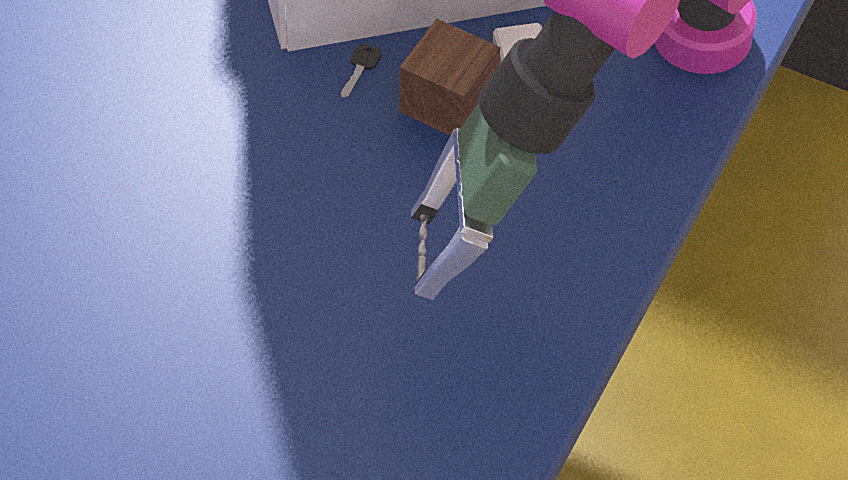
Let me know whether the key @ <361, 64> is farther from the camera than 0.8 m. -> Yes.
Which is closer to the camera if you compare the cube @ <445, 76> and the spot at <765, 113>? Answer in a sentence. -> When the cube @ <445, 76> and the spot at <765, 113> are compared by distance to the camera, the closer is the cube @ <445, 76>.
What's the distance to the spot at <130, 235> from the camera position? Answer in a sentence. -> The camera is separated from the spot at <130, 235> by 1.68 m.
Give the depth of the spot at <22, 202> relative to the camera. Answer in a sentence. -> Along the camera's viewing axis, the spot at <22, 202> is 1.69 m out.
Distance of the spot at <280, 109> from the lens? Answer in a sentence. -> From where the picture was taken, the spot at <280, 109> is about 1.74 m away.
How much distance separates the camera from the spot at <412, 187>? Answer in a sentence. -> The camera's distance to the spot at <412, 187> comes out to 1.70 m.
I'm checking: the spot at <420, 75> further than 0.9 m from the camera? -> Yes.
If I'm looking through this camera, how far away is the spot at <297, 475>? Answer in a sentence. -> The camera is separated from the spot at <297, 475> by 1.56 m.
